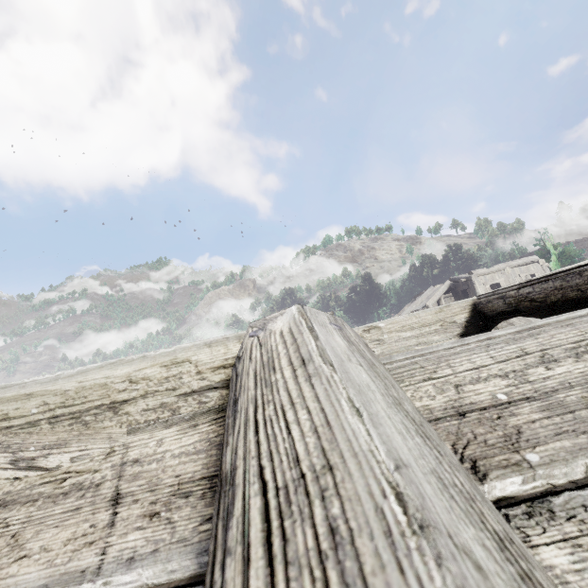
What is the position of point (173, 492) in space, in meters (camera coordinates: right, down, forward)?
(-0.33, 0.55, 0.84)

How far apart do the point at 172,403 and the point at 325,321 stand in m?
0.68

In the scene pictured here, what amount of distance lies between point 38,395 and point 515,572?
4.92 ft

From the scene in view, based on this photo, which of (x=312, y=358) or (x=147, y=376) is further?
(x=147, y=376)

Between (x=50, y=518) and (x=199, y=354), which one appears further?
(x=199, y=354)

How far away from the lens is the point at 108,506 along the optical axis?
84 centimetres

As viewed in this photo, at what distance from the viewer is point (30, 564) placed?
733 millimetres

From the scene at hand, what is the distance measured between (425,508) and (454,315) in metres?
3.76

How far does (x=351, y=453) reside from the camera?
0.46 metres

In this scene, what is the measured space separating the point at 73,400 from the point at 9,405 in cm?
24

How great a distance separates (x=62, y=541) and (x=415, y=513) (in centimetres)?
92

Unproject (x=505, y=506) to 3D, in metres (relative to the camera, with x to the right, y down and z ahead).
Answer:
(0.44, 0.45, 0.64)

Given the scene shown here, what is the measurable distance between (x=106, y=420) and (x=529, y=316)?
11.5 feet

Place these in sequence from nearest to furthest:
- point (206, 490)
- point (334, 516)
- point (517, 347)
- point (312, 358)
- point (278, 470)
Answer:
point (334, 516), point (278, 470), point (312, 358), point (206, 490), point (517, 347)

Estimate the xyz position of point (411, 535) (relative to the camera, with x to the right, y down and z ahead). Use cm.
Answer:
(13, 27, 33)

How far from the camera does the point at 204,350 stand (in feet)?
3.97

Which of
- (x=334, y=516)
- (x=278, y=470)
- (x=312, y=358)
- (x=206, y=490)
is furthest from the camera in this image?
(x=206, y=490)

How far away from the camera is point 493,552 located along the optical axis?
13.9 inches

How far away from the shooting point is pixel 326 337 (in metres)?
0.84

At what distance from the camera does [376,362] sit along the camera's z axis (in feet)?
2.76

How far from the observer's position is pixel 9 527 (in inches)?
33.3

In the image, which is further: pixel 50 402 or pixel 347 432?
pixel 50 402

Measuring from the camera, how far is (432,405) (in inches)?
36.9
